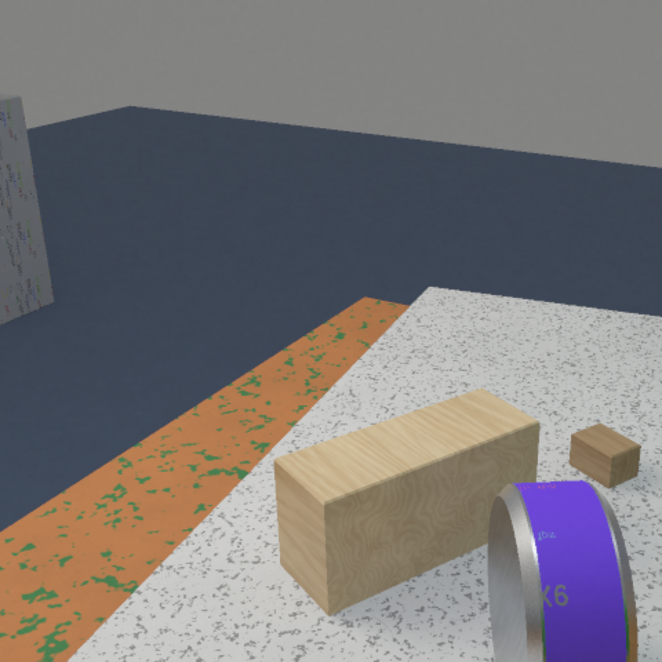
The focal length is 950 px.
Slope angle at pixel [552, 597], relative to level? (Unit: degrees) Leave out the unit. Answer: 45
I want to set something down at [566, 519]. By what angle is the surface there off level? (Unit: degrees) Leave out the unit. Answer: 12
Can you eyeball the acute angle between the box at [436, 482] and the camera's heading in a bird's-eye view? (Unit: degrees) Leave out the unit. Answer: 60
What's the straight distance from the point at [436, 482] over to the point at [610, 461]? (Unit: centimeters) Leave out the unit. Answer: 11.1
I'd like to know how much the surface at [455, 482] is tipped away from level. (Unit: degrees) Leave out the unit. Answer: 90
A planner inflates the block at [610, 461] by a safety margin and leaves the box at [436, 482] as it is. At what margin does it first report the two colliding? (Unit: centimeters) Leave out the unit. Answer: 5.0
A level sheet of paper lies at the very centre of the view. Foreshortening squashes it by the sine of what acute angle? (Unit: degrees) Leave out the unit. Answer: 24
